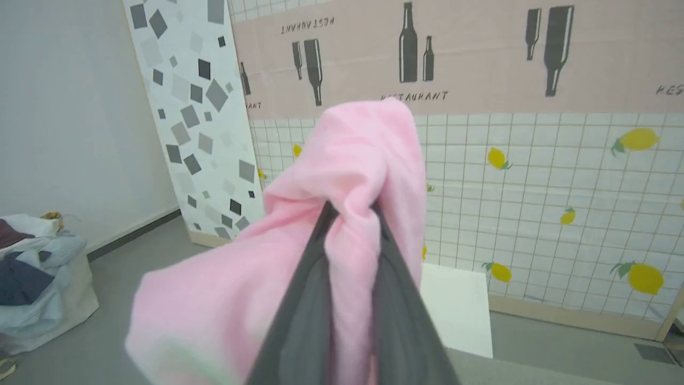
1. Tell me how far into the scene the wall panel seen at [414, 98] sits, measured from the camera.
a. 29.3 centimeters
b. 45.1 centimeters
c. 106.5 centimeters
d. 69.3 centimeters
d
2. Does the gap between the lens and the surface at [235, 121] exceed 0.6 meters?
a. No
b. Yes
b
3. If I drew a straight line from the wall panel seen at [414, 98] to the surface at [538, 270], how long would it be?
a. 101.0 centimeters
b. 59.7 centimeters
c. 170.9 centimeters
b
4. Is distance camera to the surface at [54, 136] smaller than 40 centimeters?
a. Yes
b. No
b
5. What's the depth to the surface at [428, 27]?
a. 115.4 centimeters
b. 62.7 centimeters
b
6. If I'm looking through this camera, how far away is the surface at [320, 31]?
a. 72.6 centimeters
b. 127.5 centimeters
a
